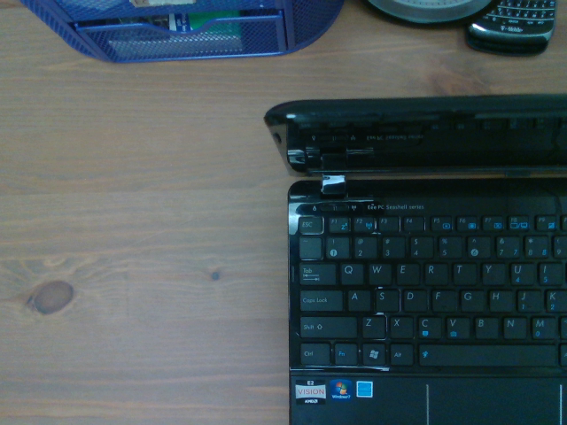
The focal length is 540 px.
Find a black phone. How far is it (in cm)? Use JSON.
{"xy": [513, 26], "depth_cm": 37.2}
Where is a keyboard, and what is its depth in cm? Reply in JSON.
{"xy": [424, 301], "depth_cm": 31.8}
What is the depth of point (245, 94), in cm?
38.9
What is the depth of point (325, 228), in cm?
32.3
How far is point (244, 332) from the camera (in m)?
0.36
